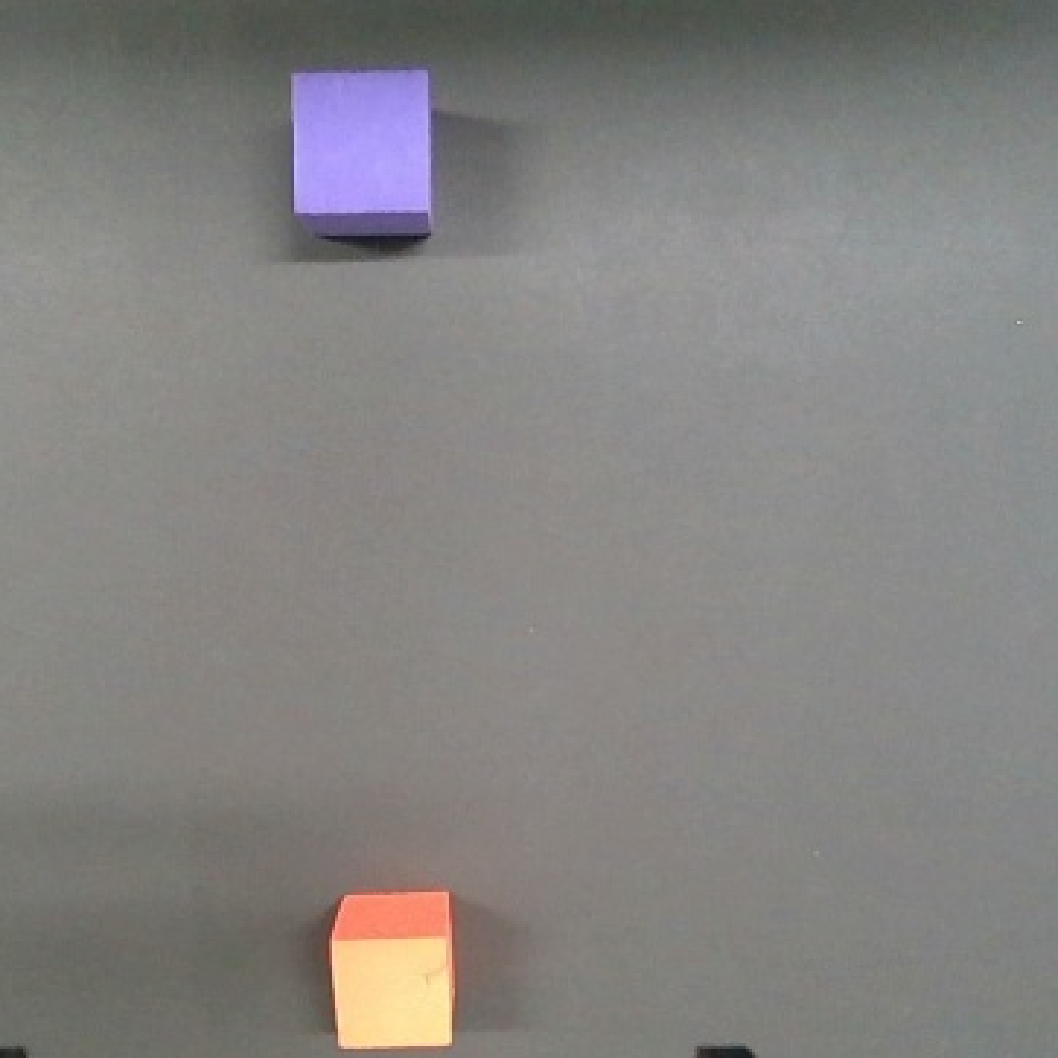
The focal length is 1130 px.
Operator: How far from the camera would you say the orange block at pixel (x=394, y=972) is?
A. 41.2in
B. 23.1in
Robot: B. 23.1in
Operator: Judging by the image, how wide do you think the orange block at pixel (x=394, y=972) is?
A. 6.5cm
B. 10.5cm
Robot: A. 6.5cm
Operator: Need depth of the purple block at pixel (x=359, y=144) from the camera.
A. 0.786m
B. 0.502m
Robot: B. 0.502m
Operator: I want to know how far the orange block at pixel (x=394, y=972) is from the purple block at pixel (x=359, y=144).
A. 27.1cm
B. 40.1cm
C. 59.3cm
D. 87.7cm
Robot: B. 40.1cm
